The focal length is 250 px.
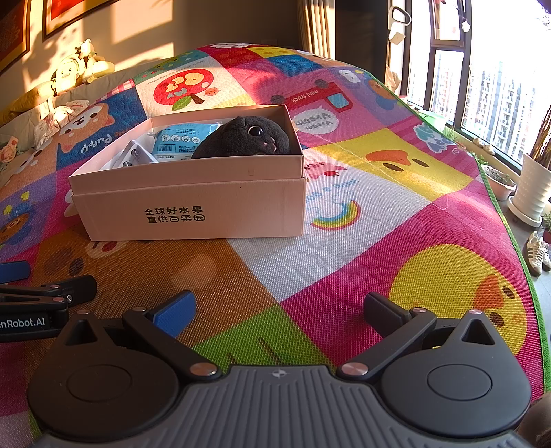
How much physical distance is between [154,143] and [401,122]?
45.1cm

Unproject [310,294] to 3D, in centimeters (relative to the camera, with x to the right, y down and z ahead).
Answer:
(2.0, 3.9, 15.8)

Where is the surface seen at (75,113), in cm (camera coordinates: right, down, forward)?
(-94.1, -55.4, 81.2)

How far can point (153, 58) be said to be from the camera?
107.3 centimetres

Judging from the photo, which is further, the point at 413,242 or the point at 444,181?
the point at 444,181

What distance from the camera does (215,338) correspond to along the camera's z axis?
0.133m

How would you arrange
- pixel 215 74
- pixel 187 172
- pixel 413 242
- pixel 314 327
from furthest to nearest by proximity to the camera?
1. pixel 215 74
2. pixel 413 242
3. pixel 187 172
4. pixel 314 327

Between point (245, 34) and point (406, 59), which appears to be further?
point (406, 59)

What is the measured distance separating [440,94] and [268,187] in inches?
127.48

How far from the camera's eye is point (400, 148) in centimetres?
39.1

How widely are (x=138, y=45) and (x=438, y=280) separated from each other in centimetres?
166.1

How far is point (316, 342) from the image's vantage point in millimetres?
131

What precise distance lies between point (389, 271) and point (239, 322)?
10.9 cm

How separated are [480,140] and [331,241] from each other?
2498 mm

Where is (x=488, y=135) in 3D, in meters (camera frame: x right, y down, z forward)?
(2.042, -0.949, 1.735)

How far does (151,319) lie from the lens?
0.291ft

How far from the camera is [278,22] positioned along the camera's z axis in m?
0.989

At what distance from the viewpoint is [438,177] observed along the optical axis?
0.317m

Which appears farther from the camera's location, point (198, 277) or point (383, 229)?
point (383, 229)

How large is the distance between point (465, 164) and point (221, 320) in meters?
0.454

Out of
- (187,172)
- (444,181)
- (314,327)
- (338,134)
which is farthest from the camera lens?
(338,134)

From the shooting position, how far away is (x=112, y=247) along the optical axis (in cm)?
19.2

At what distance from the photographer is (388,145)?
0.391 metres
